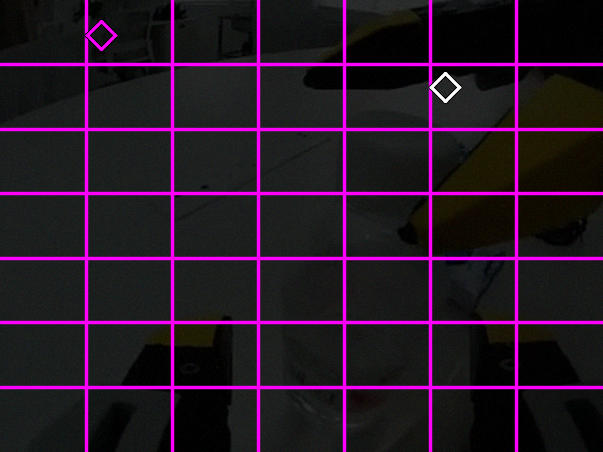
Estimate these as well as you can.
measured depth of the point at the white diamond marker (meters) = 0.92
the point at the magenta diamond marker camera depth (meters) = 2.23
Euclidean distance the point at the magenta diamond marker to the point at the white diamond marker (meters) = 2.94
